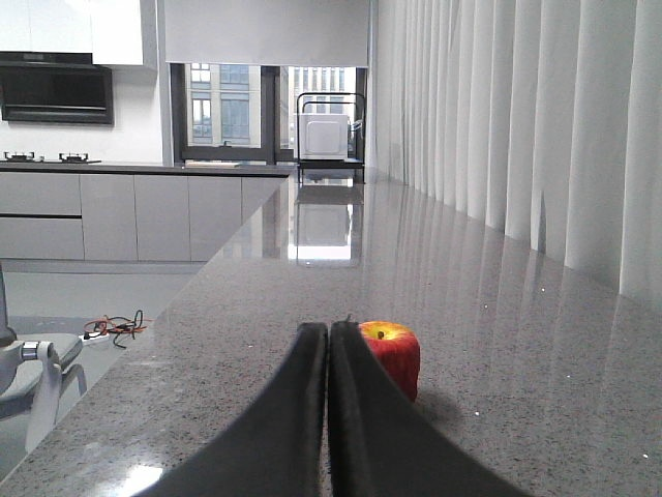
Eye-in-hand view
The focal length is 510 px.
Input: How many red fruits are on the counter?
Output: Just one
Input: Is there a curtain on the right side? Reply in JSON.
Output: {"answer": "yes"}
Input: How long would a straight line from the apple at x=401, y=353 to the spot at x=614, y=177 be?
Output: Roughly 634 mm.
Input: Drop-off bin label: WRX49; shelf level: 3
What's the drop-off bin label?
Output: WRX49
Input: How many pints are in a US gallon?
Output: 8 pints
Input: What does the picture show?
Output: A dark gripper reaches toward a red and yellow apple-like object on a long speckled grey countertop, with cabinets, windows and a pale curtain beyond.
